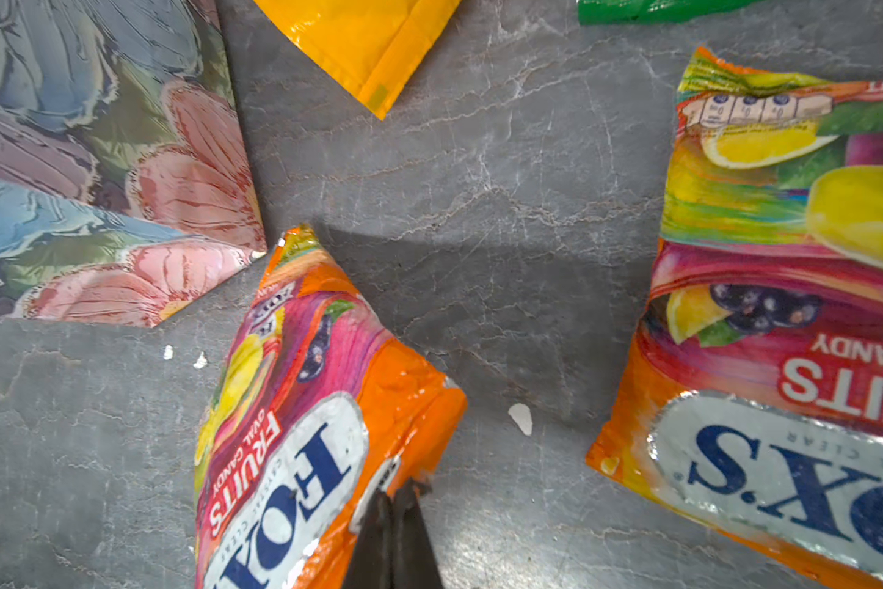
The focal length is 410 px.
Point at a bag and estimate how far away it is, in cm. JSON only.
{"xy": [785, 424], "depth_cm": 11.7}
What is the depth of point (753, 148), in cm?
13.4
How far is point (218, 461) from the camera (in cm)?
14.2
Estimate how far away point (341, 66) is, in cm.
19.2
